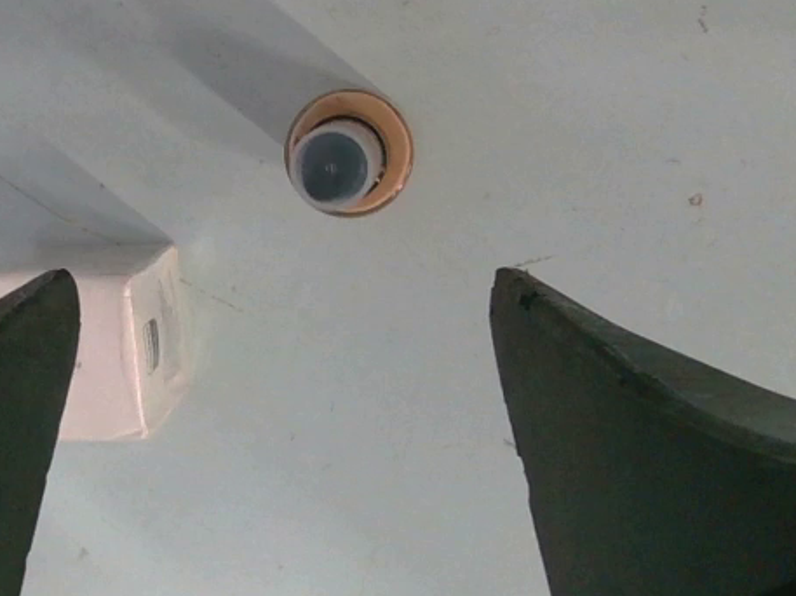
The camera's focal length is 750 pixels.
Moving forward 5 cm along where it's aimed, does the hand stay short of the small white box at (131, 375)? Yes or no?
no

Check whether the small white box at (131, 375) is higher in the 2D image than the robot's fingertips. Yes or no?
No.

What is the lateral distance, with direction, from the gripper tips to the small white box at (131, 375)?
About 49 mm to the left.

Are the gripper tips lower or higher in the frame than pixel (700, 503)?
In the frame, the gripper tips appear higher than pixel (700, 503).

